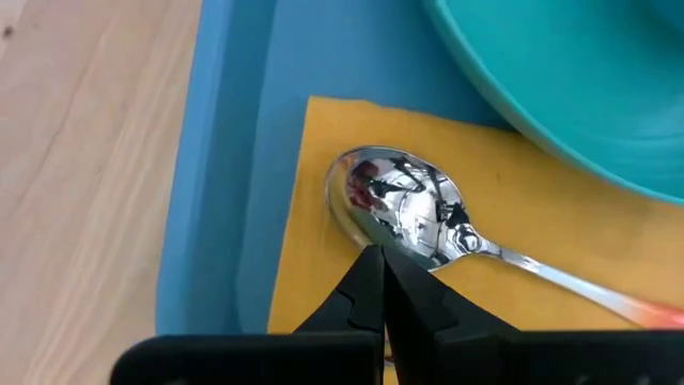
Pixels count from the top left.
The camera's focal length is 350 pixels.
**Tool tip moves 1.8 centimeters along its heading. Still short of the yellow napkin @ (x=590, y=228) afterwards? Return a boolean.**
True

**Along the tool's pointing axis, how far past the tip is the spoon @ (x=395, y=199)?**
About 1.6 centimeters, forward only.

**For alignment with the spoon @ (x=395, y=199), how should the TCP move sideways and vertically in the tool frame?**
Just 0.7 centimeters to the right and 1.3 centimeters up.

**lateral offset of the yellow napkin @ (x=590, y=228) from the gripper fingers?**
9.2 centimeters to the right to line up with the yellow napkin @ (x=590, y=228).

